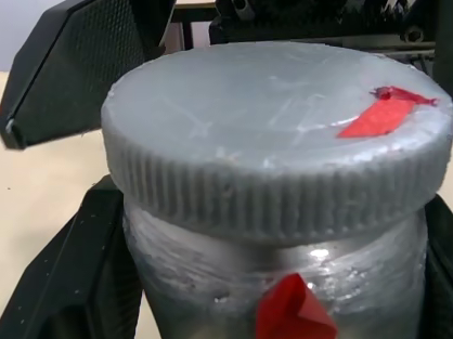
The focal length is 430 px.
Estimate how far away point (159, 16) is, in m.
0.120
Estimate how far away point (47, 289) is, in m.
0.061
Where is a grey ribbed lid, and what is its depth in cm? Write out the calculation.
Location: (260, 126)
Edges: (105, 144), (451, 144)
Span in the image = 451 - 105 = 346 px
True span ≈ 4.8 cm
Distance = focal length · true span / span in the image = 430 · 4.8 / 346 = 6.0 cm
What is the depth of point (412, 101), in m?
0.061
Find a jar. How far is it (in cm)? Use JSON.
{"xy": [207, 245], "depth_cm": 5.7}
